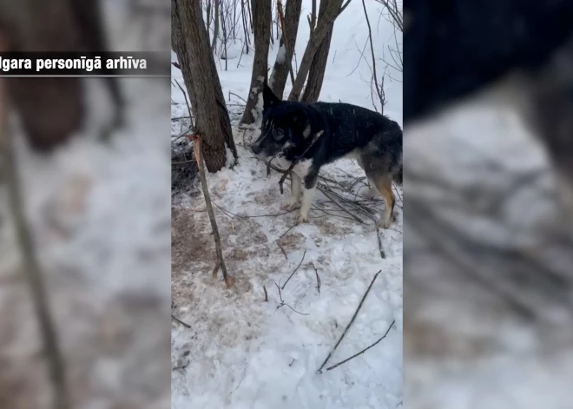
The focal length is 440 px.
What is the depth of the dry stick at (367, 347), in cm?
204.9
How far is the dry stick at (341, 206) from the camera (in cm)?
343.0
